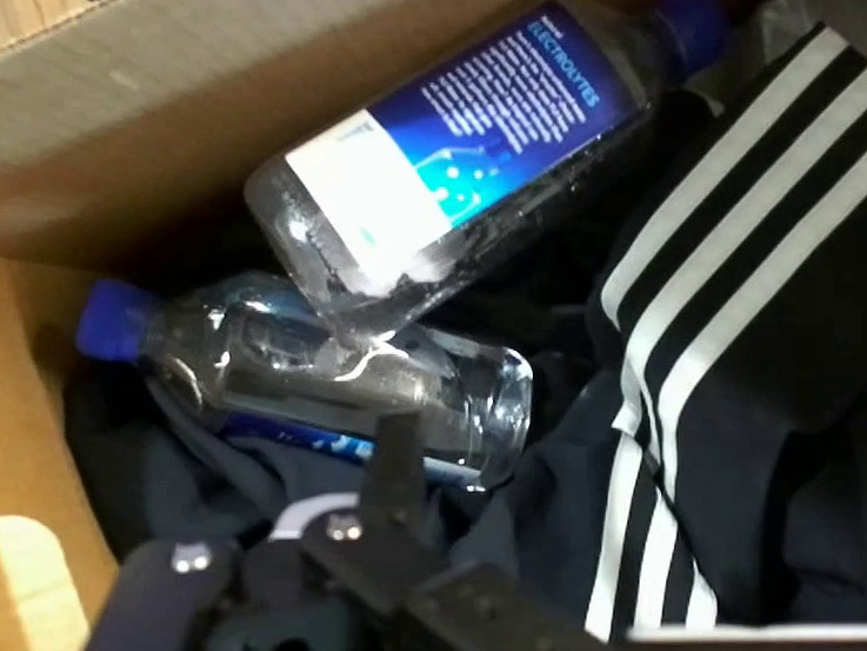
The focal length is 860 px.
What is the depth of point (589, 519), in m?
0.335
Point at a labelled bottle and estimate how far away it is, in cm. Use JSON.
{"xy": [434, 183], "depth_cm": 26.5}
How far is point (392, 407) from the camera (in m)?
0.346
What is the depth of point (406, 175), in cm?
26.4
